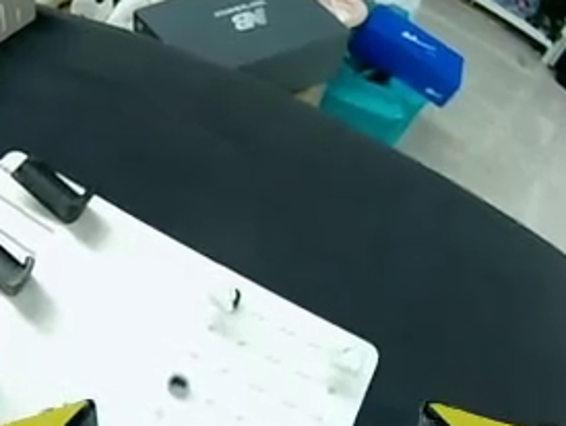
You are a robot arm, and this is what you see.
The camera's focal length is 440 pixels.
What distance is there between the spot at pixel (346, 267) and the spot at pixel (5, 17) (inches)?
16.0

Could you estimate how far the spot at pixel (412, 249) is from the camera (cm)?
32.3

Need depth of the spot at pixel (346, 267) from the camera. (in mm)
300

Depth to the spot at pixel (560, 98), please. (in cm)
228.9

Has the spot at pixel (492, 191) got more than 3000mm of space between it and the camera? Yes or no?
no

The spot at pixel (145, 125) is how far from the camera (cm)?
33.3

